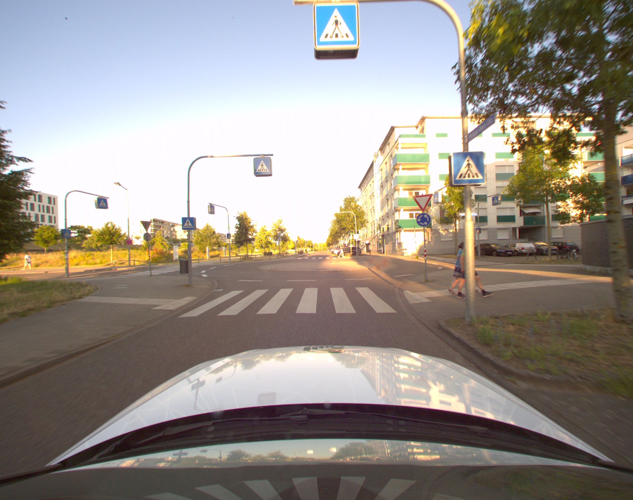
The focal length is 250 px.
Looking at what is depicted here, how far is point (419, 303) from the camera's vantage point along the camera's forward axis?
696 centimetres

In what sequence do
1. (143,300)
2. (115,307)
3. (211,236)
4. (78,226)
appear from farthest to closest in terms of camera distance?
(78,226)
(211,236)
(143,300)
(115,307)

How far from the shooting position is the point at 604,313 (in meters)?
3.96

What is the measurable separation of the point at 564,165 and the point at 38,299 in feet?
48.9

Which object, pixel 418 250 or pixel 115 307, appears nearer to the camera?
pixel 115 307

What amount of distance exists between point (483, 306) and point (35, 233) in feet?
48.8

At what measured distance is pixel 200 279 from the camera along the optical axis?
591 inches

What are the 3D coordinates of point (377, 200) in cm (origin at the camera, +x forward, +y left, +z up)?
(4666, -1145, 905)

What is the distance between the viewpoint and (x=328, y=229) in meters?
69.7

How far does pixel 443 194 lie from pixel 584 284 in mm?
28541

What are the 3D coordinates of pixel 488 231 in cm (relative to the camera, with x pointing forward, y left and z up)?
(3325, -2296, 241)

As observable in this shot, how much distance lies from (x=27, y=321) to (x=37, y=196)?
5756mm

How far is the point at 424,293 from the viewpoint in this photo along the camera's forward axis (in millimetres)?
8324

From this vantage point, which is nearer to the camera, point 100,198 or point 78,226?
point 100,198

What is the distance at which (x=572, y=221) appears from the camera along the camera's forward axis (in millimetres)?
28557

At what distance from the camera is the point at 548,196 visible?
55.3 ft

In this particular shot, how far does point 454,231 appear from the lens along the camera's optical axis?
33007 millimetres

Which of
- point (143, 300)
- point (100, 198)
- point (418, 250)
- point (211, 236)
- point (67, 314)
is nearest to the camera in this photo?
point (67, 314)

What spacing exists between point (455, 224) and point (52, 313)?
3084 cm

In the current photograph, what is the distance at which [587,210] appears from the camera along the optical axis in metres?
28.5

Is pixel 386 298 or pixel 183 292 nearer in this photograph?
pixel 386 298

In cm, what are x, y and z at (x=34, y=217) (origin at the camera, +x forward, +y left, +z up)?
(914, 1005, 112)

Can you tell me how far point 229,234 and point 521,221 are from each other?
1473 inches
